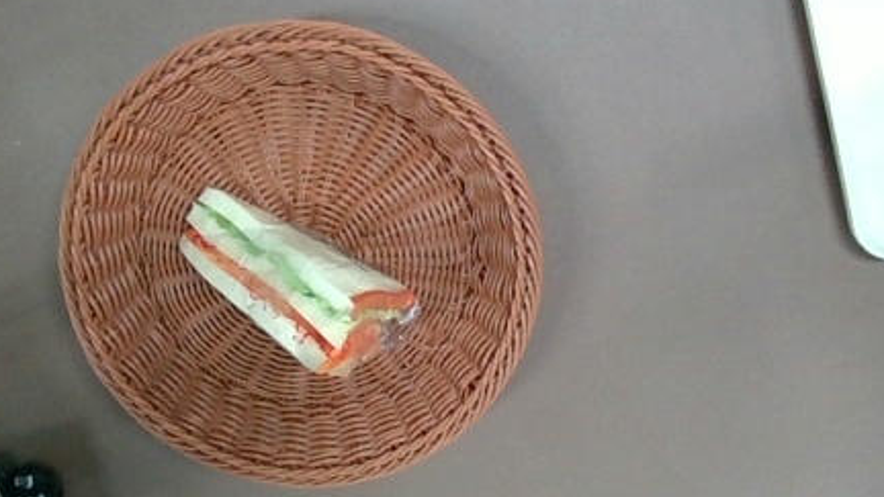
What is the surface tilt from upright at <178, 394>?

Around 31 degrees

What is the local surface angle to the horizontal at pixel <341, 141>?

Around 4 degrees

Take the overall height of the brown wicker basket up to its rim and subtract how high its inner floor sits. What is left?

Around 42 millimeters

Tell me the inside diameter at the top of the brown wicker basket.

Around 273 millimeters

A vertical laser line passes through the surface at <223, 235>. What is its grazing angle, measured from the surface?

Around 48 degrees

